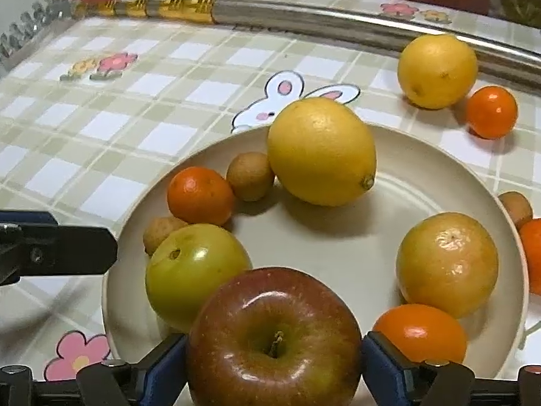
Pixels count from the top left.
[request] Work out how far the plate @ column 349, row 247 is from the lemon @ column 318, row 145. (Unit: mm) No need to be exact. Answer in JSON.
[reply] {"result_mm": 54}
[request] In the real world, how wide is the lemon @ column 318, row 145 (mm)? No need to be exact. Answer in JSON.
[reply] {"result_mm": 54}
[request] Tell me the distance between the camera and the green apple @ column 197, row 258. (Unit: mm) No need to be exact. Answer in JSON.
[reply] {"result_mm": 182}
